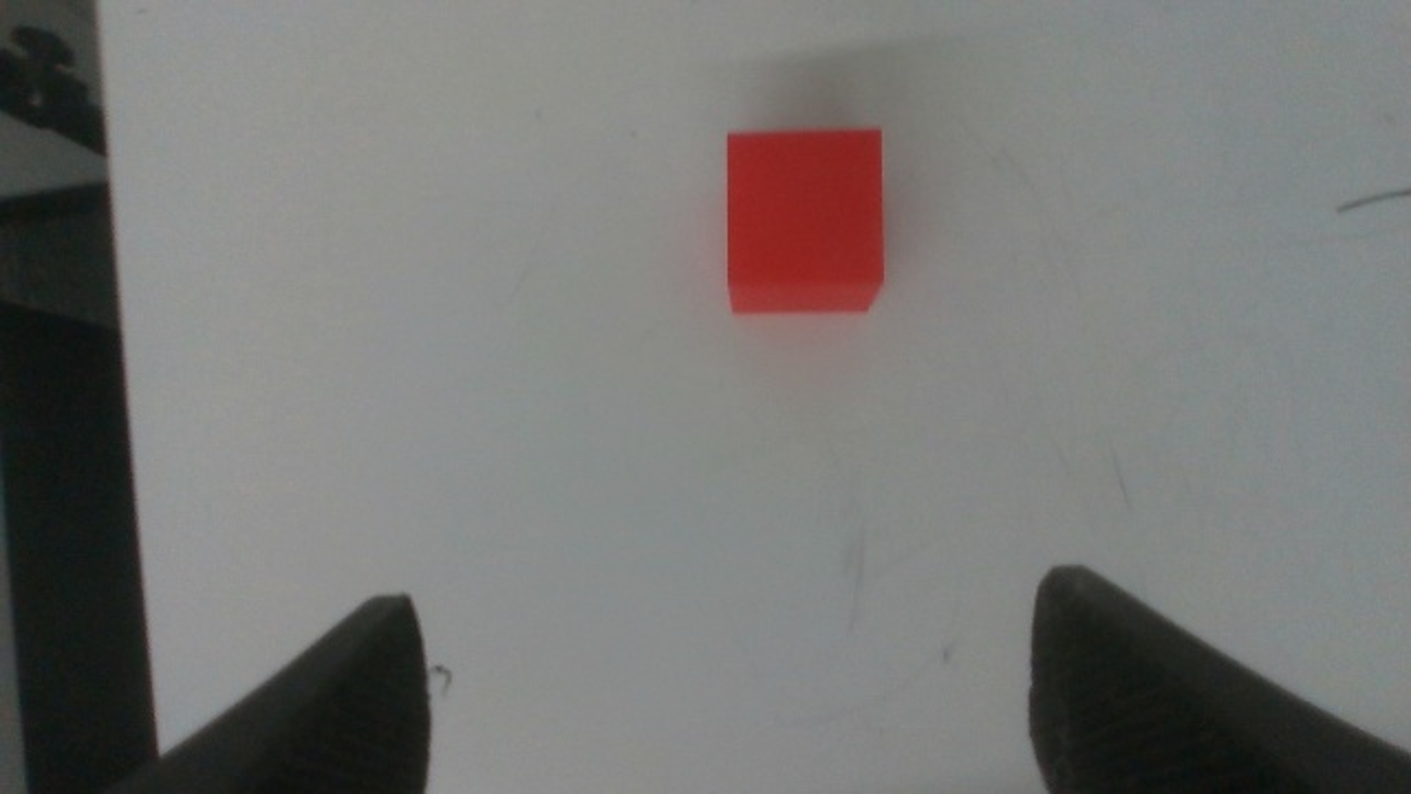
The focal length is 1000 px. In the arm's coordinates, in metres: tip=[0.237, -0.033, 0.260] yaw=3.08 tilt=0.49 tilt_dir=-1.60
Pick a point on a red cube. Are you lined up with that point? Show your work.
Red cube: at (803, 219)
Where the gripper would land: (735, 567)
Error right in the picture: about 0.024 m
Error up in the picture: about 0.107 m
Picture right, in the arm's axes = (cos(yaw), sin(yaw)) = (cos(3.08), sin(3.08)) = (-0.998, 0.062)
Picture up, in the arm's axes = (-sin(yaw), cos(yaw)) = (-0.062, -0.998)
Move = error right * picture right + error up * picture up = 0.024 * (-0.998, 0.062) + 0.107 * (-0.062, -0.998) = (-0.031, -0.105) m
New position = tip + move = (0.237, -0.033) + (-0.031, -0.105) = (0.206, -0.138) m
Distance to move = sqrt((-0.031)^2 + (-0.105)^2) = 0.109 m
Lined up (within 0.02 m)? 0.109 >= 0.02, so no
